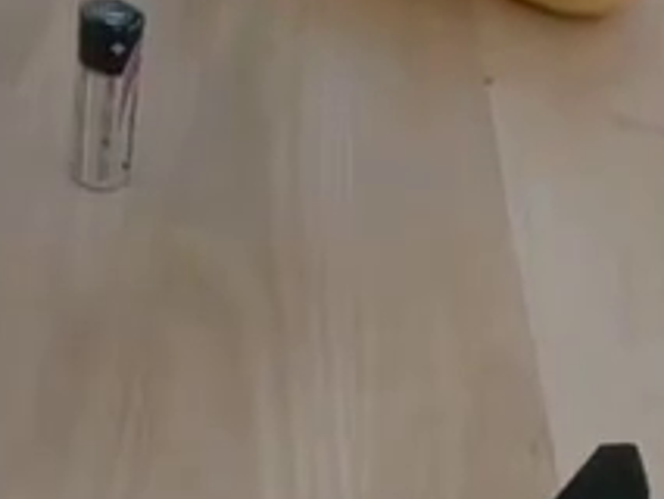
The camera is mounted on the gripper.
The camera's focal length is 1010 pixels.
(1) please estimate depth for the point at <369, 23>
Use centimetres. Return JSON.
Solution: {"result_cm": 36.5}
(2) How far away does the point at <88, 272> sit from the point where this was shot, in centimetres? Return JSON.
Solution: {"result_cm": 25.3}
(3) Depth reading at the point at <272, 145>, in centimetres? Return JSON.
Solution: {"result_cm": 30.3}
